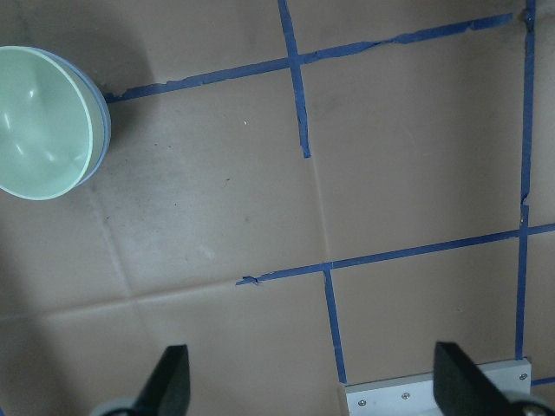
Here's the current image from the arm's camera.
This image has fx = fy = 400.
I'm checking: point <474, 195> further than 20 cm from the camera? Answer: yes
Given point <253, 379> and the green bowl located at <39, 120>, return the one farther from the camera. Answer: The farther one is point <253, 379>.
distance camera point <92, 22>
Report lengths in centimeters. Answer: Looks like 39.0 cm.
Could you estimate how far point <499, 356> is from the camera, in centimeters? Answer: 53.8 cm.
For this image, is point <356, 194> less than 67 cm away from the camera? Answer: yes
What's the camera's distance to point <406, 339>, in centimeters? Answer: Around 52.5 cm.
